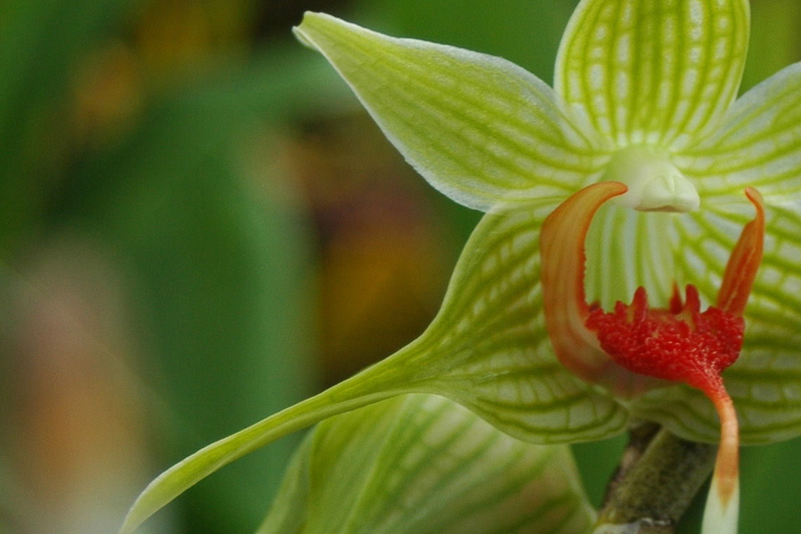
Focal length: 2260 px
Query: how far away is the orchid flower @ (651, 208) from the camera in this shot
[A] 24 cm
[B] 11 cm
Result: [B]
